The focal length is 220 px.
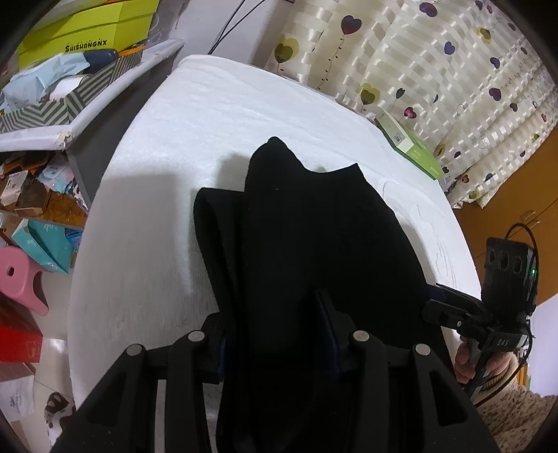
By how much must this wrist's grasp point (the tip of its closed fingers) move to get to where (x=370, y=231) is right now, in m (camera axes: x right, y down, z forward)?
(0.078, -0.042, 0.034)

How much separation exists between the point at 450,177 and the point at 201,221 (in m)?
1.148

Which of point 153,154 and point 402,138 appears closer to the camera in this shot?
point 153,154

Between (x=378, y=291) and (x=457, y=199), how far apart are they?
110.4 centimetres

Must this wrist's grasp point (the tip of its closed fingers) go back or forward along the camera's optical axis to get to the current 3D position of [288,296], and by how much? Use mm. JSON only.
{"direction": "back", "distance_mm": 28}

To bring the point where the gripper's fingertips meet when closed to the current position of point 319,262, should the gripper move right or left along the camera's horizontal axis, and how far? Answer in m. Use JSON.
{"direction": "right", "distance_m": 0.028}

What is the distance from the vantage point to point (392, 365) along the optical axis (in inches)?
2.33

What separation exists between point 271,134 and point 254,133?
2.1 centimetres

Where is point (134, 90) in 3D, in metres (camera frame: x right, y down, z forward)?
(-0.255, -0.271, 0.251)

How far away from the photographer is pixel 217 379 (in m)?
0.061

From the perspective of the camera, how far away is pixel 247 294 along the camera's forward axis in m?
0.099

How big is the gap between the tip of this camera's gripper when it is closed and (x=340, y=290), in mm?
44

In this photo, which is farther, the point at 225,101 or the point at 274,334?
the point at 225,101

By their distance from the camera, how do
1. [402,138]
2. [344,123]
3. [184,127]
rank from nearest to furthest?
[184,127], [344,123], [402,138]

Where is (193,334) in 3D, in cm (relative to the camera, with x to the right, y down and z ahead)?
(-3.2, 3.7, 7.4)

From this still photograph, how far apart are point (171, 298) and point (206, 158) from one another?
0.358 feet

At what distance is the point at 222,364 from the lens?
0.066 metres

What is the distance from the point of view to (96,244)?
9.2cm

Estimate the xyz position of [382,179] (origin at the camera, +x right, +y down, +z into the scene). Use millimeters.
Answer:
(158, -91, 283)

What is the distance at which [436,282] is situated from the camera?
23.9cm

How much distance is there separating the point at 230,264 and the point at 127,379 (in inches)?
2.97

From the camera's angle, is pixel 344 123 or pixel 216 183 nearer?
pixel 216 183

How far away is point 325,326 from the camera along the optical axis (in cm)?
8.3

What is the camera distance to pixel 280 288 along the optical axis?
0.103 m

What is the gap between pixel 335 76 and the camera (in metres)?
0.419

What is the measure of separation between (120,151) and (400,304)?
245 millimetres

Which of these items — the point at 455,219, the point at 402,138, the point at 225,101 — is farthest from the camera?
the point at 455,219
